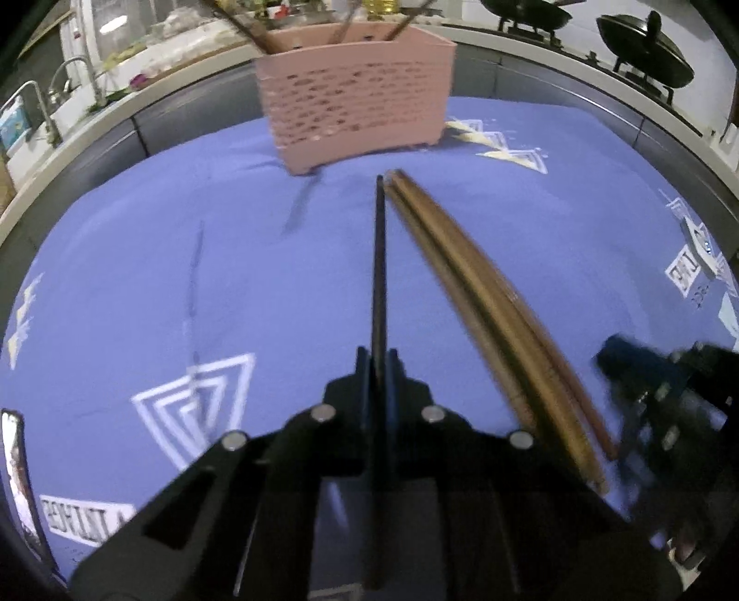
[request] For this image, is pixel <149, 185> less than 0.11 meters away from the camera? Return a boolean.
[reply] False
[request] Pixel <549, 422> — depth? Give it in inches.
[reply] Looking through the camera, pixel <549, 422> is about 4.2 inches away.
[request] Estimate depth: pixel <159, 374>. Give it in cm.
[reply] The depth of pixel <159, 374> is 11.9 centimeters.
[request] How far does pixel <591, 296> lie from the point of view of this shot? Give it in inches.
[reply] The camera sees pixel <591, 296> at a depth of 5.8 inches.
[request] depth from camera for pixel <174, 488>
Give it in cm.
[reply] Pixel <174, 488> lies at roughly 4.4 centimeters from the camera.
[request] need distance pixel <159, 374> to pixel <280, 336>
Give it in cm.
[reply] The straight-line distance between pixel <159, 374> and pixel <280, 336> is 7.7 centimeters.
